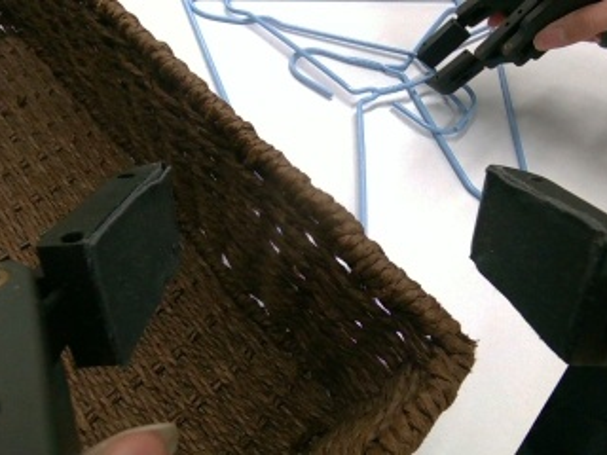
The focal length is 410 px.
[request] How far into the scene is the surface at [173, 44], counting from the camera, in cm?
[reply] Its depth is about 33 centimetres.
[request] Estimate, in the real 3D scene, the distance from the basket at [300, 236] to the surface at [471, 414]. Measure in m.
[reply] Around 0.15 metres, point to point.
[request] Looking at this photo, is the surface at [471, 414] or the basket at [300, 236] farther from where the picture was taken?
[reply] The surface at [471, 414] is deeper.
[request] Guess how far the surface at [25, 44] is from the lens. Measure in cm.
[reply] 30 centimetres, roughly.
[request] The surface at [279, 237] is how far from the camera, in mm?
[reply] The camera is 150 millimetres from the surface at [279, 237].
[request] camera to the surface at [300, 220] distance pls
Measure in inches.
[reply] The surface at [300, 220] sits about 5 inches away.
